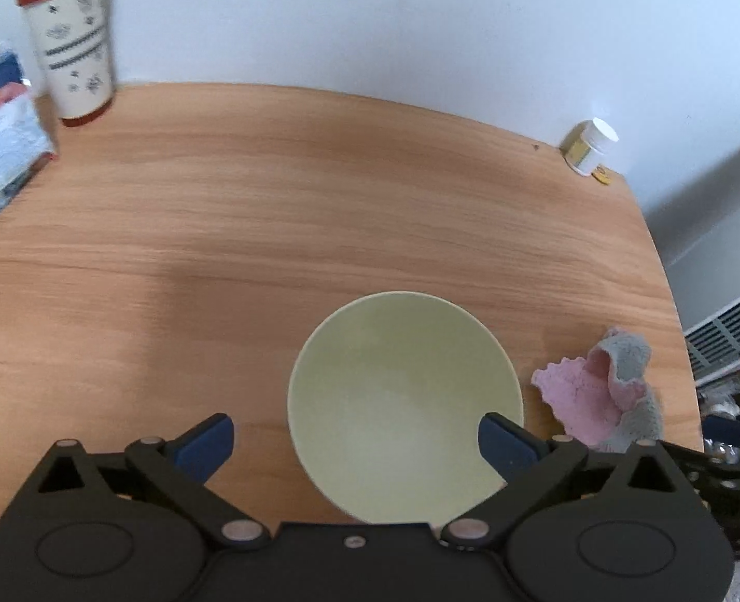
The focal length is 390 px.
[INFO] sensor-to-surface at (362,256) distance: 275mm
[INFO] the surface at (231,312) depth value: 234mm
[INFO] the surface at (536,433) depth value: 240mm
[INFO] depth reading for the surface at (333,281): 260mm
[INFO] farther item, the surface at (406,270) vs the surface at (125,313): the surface at (406,270)
[INFO] measured depth of the surface at (270,399): 215mm
